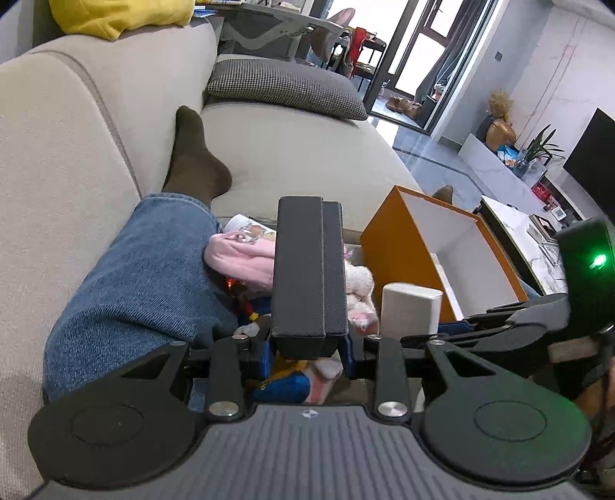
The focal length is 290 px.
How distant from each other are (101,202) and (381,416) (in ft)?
0.99

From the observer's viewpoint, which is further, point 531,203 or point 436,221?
point 531,203

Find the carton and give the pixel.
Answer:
(409,310)

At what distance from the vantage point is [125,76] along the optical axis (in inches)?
10.57

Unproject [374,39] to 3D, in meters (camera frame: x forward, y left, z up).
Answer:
(1.718, -0.495, 1.727)

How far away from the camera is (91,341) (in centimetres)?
12.0

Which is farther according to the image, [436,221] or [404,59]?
[404,59]

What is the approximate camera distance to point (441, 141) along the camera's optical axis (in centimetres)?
264.3

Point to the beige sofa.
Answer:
[58, 154]

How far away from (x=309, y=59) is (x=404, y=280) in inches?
55.03

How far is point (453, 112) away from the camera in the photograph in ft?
7.79

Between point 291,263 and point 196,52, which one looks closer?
point 291,263

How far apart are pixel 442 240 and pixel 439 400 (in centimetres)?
47.5

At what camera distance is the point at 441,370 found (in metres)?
0.08

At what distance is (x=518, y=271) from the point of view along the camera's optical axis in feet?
2.48

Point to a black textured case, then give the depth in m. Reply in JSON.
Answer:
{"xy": [309, 269], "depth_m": 0.122}

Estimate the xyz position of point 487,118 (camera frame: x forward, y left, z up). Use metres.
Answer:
(2.243, -1.771, 1.444)

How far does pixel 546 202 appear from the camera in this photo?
1.80 m

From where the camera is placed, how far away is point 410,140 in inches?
93.95

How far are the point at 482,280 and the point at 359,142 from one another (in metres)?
0.51
